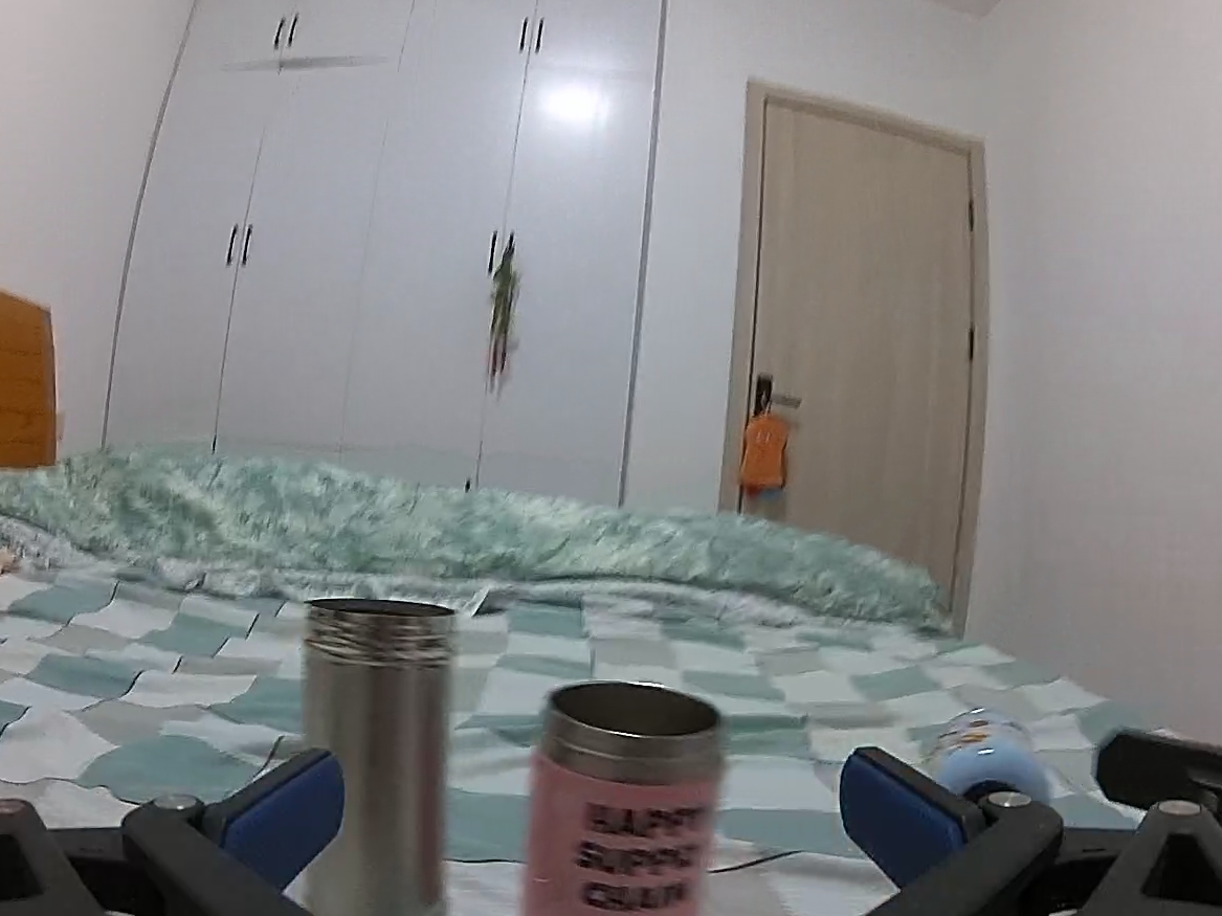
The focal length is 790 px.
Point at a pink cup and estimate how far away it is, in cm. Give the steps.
Location: (628, 762)
Edge pixels: (531, 820), (713, 834)
Span in pixels = √((713 - 531)² + (834 - 820)²) = 183 px
Actual span ≈ 7.4 cm
Distance = focal length × actual span / span in pixels = 790 × 7.4 / 183 = 31.9 cm
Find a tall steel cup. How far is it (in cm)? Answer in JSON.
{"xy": [378, 658], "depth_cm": 28.7}
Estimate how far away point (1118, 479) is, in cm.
182.9
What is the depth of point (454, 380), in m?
2.322
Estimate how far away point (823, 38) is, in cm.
232.0
